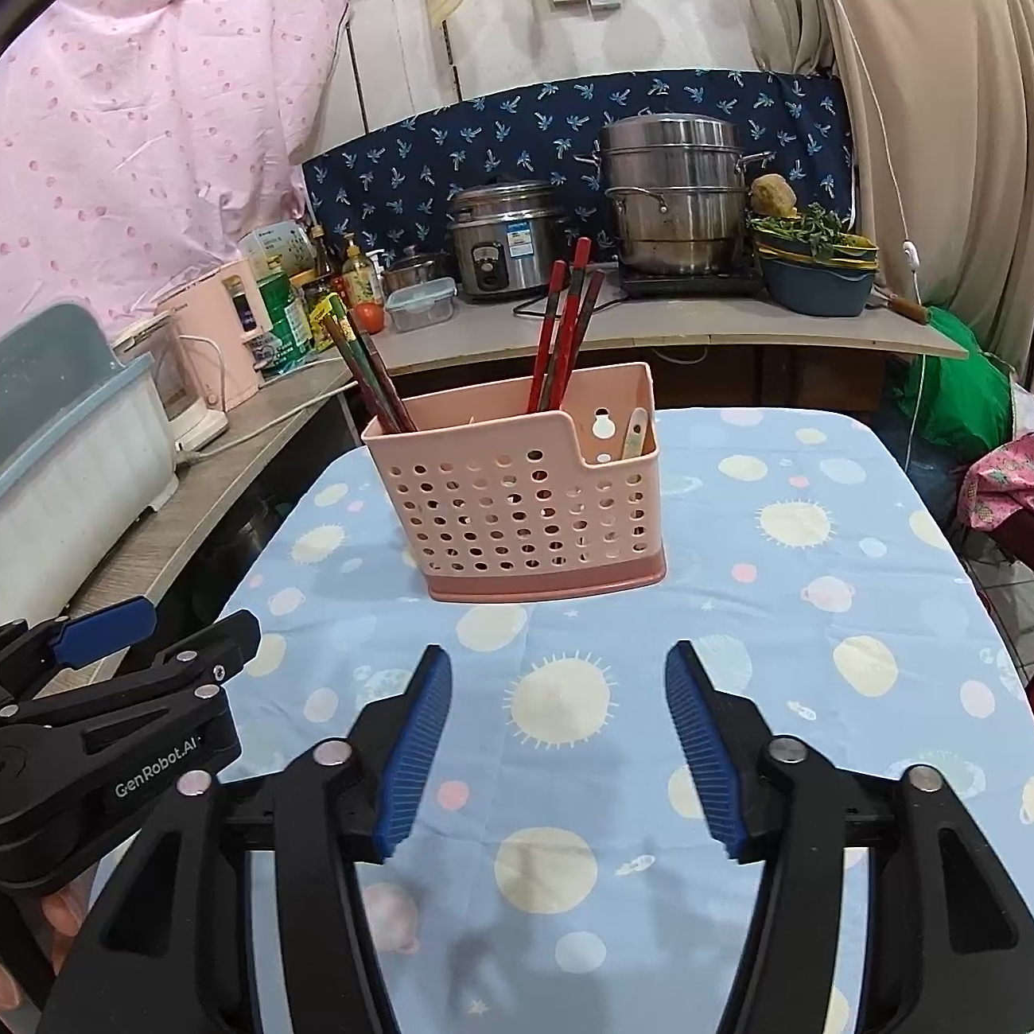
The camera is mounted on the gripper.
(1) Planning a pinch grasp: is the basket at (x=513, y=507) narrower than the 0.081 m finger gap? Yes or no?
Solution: No.
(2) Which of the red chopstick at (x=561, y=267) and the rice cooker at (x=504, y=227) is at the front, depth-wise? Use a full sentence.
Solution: Looking at the red chopstick at (x=561, y=267) and the rice cooker at (x=504, y=227), the camera sits closer to the red chopstick.
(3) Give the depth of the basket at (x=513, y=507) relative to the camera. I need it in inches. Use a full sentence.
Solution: The basket at (x=513, y=507) has a depth from the camera of 12.3 in.
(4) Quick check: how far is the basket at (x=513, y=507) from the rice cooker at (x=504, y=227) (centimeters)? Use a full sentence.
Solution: The real-world distance between the basket at (x=513, y=507) and the rice cooker at (x=504, y=227) is approximately 79.7 cm.
